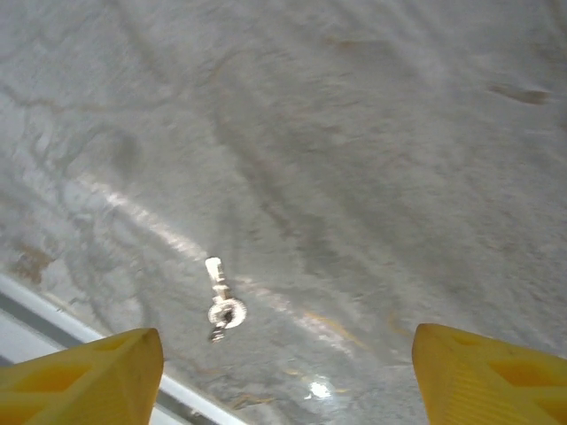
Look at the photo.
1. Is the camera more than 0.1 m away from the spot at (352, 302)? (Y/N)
Y
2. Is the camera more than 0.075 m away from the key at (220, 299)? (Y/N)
Y
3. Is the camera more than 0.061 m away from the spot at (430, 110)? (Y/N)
Y
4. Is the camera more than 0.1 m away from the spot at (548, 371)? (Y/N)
N
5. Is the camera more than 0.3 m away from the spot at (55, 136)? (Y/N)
N
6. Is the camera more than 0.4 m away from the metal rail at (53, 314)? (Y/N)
N
